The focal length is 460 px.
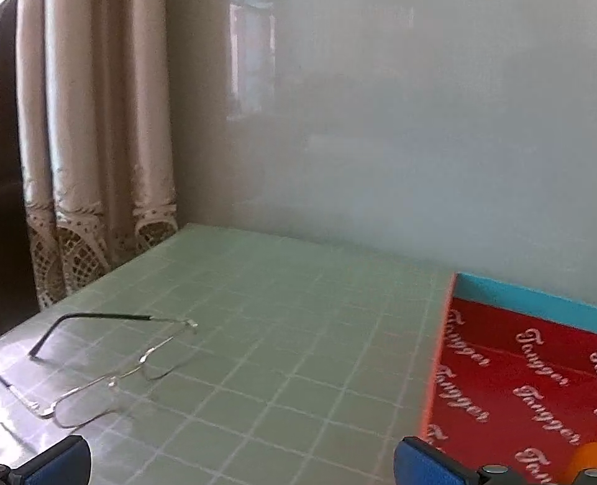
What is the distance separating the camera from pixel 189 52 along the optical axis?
0.603m

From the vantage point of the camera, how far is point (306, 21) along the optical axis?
53.9cm

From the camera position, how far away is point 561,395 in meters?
0.295

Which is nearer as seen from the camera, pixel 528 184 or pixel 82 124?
pixel 528 184

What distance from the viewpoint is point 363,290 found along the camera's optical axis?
0.444 metres

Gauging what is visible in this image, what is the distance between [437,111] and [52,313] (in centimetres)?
45.9

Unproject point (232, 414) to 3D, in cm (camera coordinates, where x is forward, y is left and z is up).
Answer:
(26.3, 3.9, -10.2)

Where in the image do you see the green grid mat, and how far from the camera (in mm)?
[245,335], 354 mm

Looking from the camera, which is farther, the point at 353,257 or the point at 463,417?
the point at 353,257

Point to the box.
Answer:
(549,372)

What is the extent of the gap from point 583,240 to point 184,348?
45.9 centimetres

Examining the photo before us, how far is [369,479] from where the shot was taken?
0.220 meters

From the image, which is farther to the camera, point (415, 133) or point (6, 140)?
point (6, 140)

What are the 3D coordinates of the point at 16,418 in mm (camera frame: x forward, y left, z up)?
(233, 174, -103)

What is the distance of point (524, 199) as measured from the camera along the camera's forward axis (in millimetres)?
500

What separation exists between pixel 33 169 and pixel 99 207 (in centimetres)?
10.6

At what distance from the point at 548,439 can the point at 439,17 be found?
0.449m

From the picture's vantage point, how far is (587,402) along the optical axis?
288 mm

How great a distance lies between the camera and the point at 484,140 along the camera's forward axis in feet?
1.649
